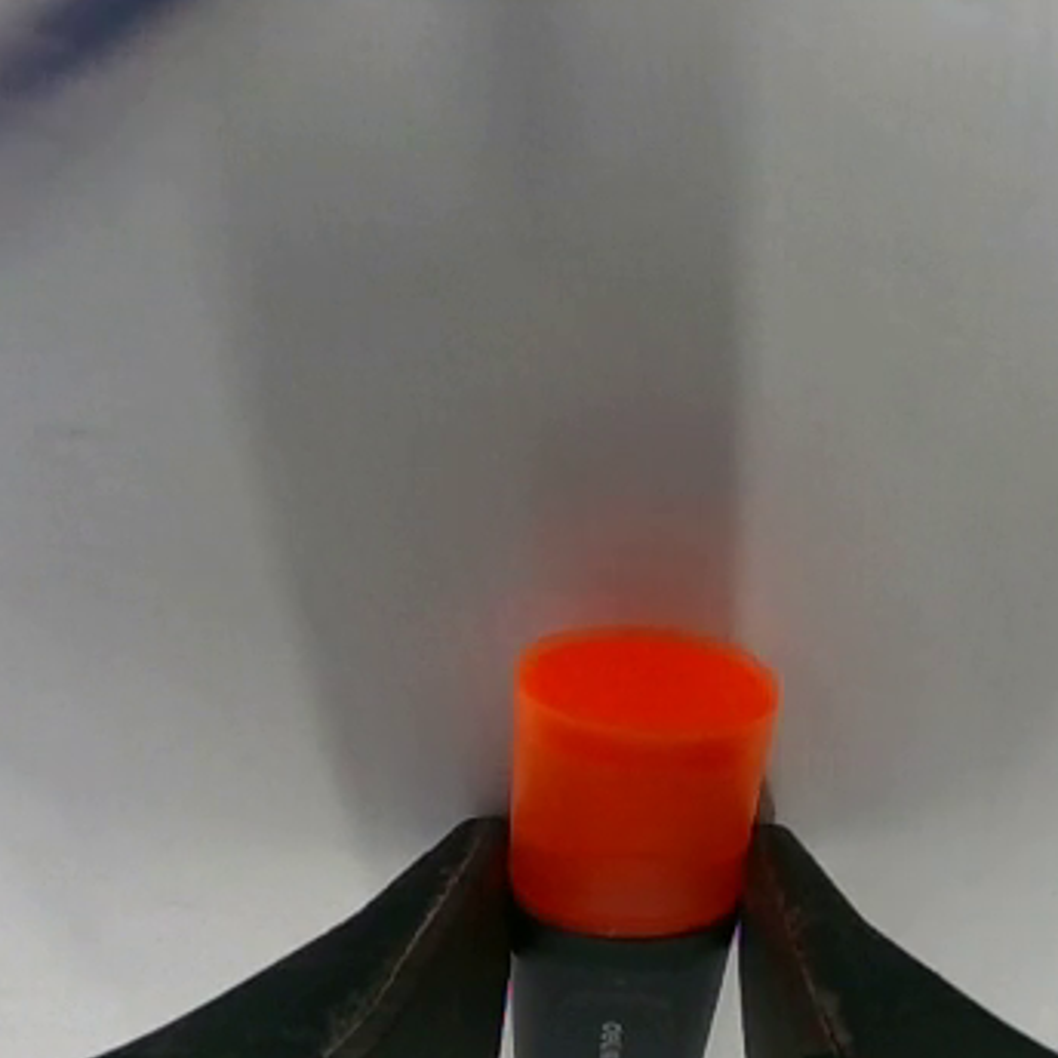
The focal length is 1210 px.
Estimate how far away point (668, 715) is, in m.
0.114
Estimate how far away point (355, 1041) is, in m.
0.081
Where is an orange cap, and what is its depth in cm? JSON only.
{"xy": [641, 724], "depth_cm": 11.2}
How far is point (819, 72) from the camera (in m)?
0.093
